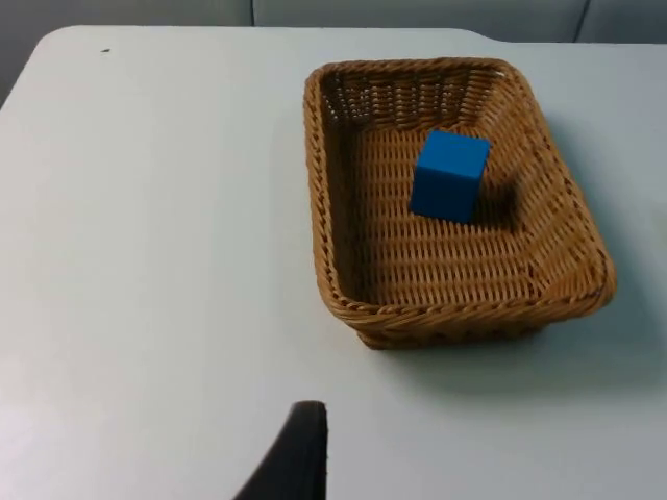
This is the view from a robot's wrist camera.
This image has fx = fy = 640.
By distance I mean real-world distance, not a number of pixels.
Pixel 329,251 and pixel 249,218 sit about 13.5 centimetres from each other.
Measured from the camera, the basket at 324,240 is 45.2 centimetres away.
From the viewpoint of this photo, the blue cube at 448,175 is 50.0 centimetres away.
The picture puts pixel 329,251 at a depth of 44.1 centimetres.
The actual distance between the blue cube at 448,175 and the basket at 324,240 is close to 12.0 centimetres.
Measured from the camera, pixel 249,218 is 55.2 centimetres away.
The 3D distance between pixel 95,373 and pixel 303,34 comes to 47.2 centimetres.
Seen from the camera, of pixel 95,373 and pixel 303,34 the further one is pixel 303,34.
